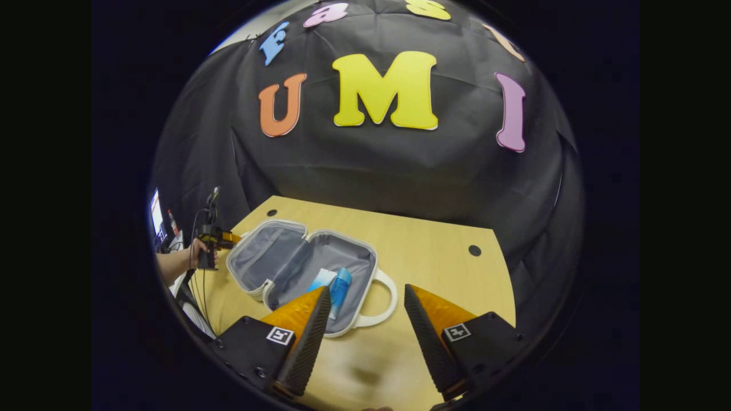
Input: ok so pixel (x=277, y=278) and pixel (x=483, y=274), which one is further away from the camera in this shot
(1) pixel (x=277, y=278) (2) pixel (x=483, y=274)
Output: (2)
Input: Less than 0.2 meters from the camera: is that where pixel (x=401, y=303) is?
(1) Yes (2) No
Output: (2)
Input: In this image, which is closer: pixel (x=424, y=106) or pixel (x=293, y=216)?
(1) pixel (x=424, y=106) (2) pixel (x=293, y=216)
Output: (1)
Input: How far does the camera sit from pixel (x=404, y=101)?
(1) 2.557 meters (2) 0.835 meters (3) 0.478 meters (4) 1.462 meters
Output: (3)
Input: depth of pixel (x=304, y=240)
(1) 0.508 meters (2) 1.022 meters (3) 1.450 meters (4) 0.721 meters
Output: (1)
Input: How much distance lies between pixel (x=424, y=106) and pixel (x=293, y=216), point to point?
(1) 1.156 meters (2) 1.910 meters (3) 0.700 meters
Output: (3)
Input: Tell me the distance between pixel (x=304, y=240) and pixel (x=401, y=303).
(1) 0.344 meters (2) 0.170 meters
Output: (1)
